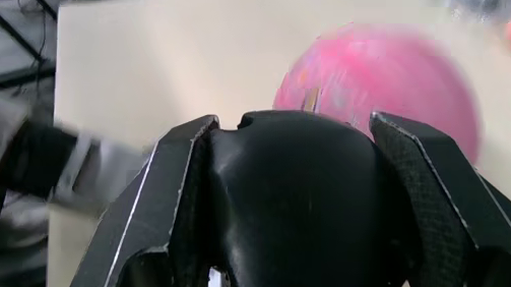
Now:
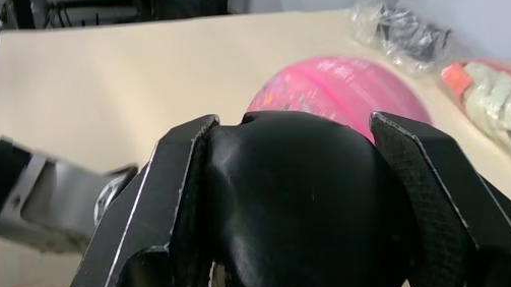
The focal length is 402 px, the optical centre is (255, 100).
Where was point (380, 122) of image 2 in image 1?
on the gripper
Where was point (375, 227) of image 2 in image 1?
on the gripper
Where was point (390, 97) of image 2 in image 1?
[427, 73]
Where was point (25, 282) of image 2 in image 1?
[90, 241]
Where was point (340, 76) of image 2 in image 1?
[372, 56]
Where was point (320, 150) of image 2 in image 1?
on the gripper
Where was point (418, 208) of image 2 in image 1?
on the gripper
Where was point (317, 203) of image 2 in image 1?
on the gripper
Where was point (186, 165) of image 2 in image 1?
on the gripper
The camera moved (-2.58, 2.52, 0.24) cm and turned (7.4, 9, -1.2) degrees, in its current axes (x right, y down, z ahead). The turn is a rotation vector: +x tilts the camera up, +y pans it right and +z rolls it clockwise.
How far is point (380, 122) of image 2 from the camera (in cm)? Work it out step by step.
Same point in image 1: it moves with the camera, so can't triangulate
Estimated depth: about 9.0 cm
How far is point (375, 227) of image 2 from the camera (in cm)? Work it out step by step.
Same point in image 1: it moves with the camera, so can't triangulate
Estimated depth: about 6.8 cm
